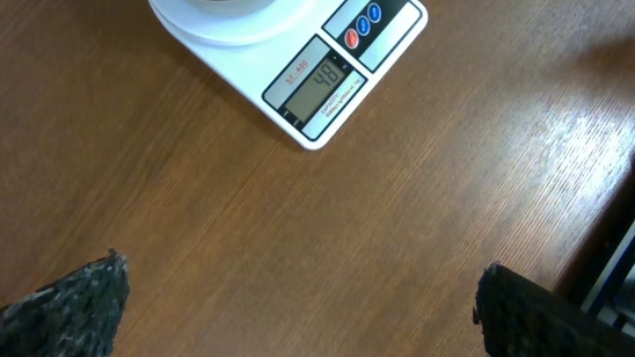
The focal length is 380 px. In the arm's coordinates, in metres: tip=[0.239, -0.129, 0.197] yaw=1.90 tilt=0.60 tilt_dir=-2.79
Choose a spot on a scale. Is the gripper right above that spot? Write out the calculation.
Scale: pixel (304, 55)
Going straight down, the gripper lands at: (310, 228)
Error right in the picture ≈ -0.007 m
Error up in the picture ≈ 0.135 m
Picture right, in the arm's axes = (cos(yaw), sin(yaw)) = (cos(1.90), sin(1.90)) = (-0.323, 0.946)
Picture up, in the arm's axes = (-sin(yaw), cos(yaw)) = (-0.946, -0.323)
Move = error right × picture right + error up × picture up = -0.007 × (-0.323, 0.946) + 0.135 × (-0.946, -0.323) = (-0.125, -0.050) m
Goal = tip + move = (0.239, -0.129) + (-0.125, -0.050) = (0.114, -0.179) m
Distance to move = √((-0.125)² + (-0.050)²) = 0.135 m
Lined up (within 0.02 m)? 0.135 ≥ 0.02, so no
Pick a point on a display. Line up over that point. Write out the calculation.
Display: pixel (327, 77)
Going straight down, the gripper lands at: (310, 228)
Error right in the picture ≈ 0.012 m
Error up in the picture ≈ 0.118 m
Picture right, in the arm's axes = (cos(yaw), sin(yaw)) = (cos(1.90), sin(1.90)) = (-0.323, 0.946)
Picture up, in the arm's axes = (-sin(yaw), cos(yaw)) = (-0.946, -0.323)
Move = error right × picture right + error up × picture up = 0.012 × (-0.323, 0.946) + 0.118 × (-0.946, -0.323) = (-0.116, -0.027) m
Goal = tip + move = (0.239, -0.129) + (-0.116, -0.027) = (0.123, -0.156) m
Distance to move = √((-0.116)² + (-0.027)²) = 0.119 m
Lined up to begin with (within 0.02 m)? 0.119 ≥ 0.02, so no
